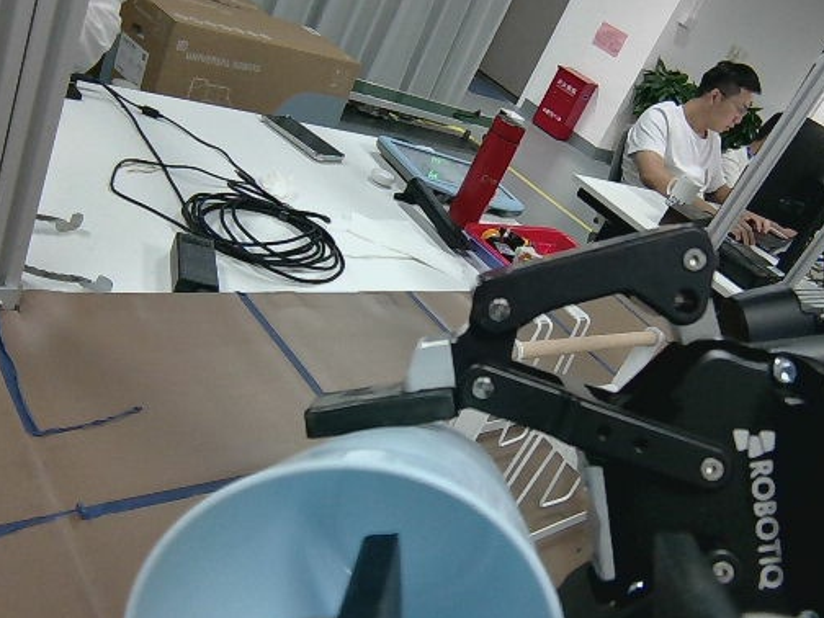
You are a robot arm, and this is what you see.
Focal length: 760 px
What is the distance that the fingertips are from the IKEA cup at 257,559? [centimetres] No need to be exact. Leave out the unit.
7
